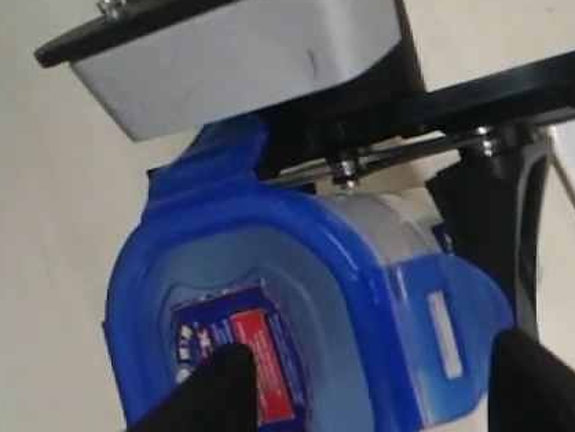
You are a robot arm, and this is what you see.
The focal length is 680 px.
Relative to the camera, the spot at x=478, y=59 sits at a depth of 32.9 cm.
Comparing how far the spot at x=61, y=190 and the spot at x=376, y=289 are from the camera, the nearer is the spot at x=376, y=289.
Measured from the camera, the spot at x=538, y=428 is 8.8 cm away.
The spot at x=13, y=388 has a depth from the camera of 34.6 cm.
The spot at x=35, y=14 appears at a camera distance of 36.6 cm.
